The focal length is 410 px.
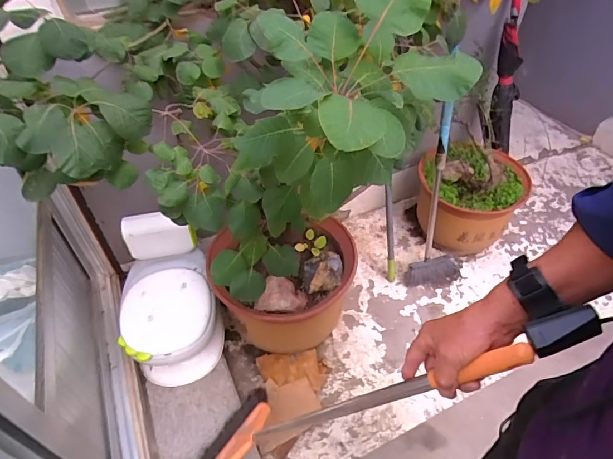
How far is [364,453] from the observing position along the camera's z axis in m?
1.178

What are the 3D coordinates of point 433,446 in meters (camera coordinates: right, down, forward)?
(0.366, 0.627, 1.181)

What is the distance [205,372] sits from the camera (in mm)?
1240

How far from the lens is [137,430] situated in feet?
3.519

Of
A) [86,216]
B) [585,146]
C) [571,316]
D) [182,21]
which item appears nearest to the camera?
[571,316]

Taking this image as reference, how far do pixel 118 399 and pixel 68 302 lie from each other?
28.9 cm

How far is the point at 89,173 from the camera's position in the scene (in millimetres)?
715

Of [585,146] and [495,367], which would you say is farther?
[585,146]

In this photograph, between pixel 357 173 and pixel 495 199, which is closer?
pixel 357 173

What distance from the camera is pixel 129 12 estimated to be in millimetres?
1034

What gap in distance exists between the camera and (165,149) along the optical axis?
0.791m

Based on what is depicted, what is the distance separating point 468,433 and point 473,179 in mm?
893

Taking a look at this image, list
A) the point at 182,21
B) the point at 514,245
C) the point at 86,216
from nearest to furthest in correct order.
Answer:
the point at 182,21 → the point at 86,216 → the point at 514,245

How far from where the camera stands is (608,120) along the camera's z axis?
81.55 inches

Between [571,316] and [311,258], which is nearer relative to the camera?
[571,316]

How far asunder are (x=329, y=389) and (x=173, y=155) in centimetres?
86.2

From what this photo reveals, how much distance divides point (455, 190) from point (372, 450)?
0.930 m

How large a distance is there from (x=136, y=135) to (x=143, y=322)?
22.29 inches

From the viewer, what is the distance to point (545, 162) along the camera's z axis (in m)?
2.041

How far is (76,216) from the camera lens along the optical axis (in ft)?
4.019

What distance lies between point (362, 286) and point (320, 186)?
110.6cm

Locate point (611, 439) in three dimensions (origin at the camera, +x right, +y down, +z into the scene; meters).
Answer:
(0.205, 0.141, 0.275)

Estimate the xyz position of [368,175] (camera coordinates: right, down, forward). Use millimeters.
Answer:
(75, -66, 494)
